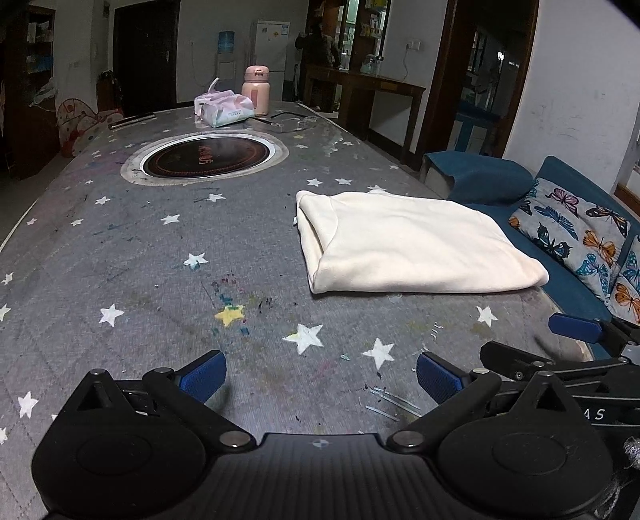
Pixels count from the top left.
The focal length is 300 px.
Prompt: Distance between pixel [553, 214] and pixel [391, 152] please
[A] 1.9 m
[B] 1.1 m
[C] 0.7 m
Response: [A]

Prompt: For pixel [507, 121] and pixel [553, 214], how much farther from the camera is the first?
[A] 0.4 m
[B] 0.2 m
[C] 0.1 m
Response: [A]

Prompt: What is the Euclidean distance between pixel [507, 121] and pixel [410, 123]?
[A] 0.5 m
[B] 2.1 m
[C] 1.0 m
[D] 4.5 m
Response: [C]

